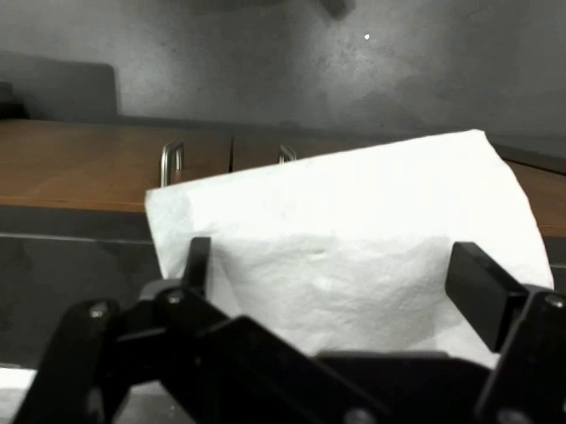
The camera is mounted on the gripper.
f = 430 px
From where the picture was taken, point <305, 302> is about 6.7 in away.
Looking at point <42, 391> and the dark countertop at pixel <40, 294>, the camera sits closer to point <42, 391>.
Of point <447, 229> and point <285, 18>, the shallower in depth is point <447, 229>.
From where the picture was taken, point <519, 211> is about 7.2 in away.
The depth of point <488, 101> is 40.9 in.
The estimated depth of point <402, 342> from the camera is 7.1 in.
